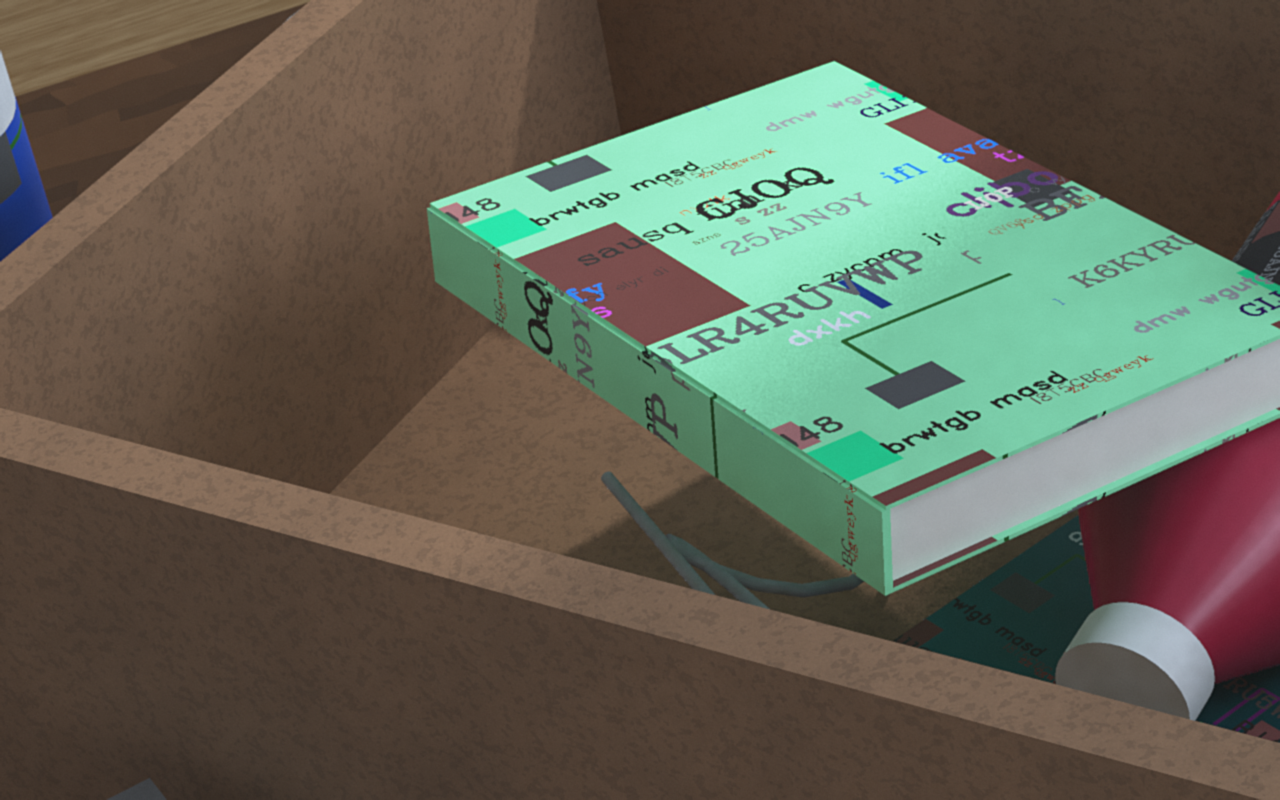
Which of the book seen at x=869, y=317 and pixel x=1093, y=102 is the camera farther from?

Pixel x=1093, y=102

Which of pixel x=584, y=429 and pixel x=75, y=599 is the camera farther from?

Pixel x=584, y=429

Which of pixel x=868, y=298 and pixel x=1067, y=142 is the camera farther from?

Pixel x=1067, y=142

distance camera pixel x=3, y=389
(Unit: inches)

28.0 inches

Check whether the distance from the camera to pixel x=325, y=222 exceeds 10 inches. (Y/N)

Y

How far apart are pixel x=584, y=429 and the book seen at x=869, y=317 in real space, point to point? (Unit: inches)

7.1 inches

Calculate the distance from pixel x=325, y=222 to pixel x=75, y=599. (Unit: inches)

6.3 inches

